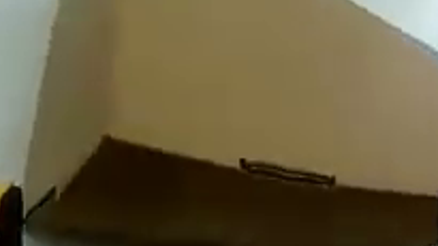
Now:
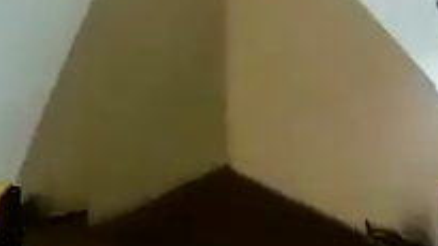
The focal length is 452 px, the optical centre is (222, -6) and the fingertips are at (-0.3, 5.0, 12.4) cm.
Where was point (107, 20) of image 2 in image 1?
[62, 33]
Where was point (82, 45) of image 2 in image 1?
[51, 56]
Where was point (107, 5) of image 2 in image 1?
[62, 22]
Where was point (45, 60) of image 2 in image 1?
[24, 75]
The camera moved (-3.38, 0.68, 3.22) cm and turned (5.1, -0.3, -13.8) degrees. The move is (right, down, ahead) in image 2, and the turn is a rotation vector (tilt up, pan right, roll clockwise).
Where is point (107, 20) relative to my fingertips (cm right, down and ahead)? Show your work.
In image 1: (62, 33)
Lens distortion: too large to triangulate
Estimated depth ~ 17.0 cm
Right of the camera = (x - centre x) * depth / focal length = (107 - 222) * 17.0 / 452 = -4.3 cm
Down from the camera = (y - centre y) * depth / focal length = (20 - (-6)) * 17.0 / 452 = 1.0 cm
From the fingertips = (right, down, depth) - fingertips = (-4.3, 1.0, 17.0) - (-0.3, 5.0, 12.4) = (-4.0, -4.0, 4.6) cm
Between the fingers? no
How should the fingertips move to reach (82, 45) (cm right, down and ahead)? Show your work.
In image 1: (51, 56)
Lens distortion: too large to triangulate
Estimated depth ~ 18.0 cm
Right of the camera ~ -5.8 cm
Down from the camera ~ 2.1 cm
From the fingertips = (right, down, depth) - fingertips = (-5.8, 2.1, 18.0) - (-0.3, 5.0, 12.4) = (-5.5, -2.9, 5.6) cm
Between the fingers? no
